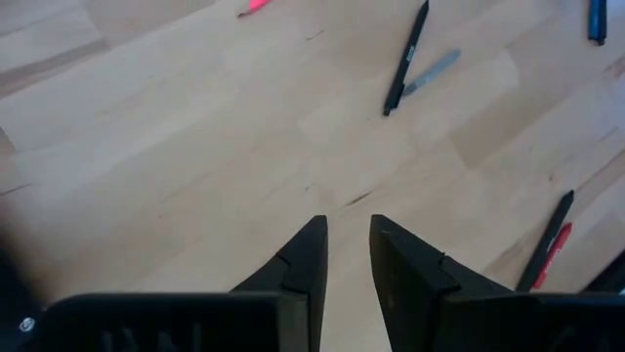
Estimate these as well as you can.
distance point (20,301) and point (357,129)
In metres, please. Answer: 0.31m
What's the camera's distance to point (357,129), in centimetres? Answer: 32cm
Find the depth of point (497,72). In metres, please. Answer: 0.37m
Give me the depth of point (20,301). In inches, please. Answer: 9in
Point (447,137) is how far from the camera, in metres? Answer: 0.34m
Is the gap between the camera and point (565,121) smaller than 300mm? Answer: no
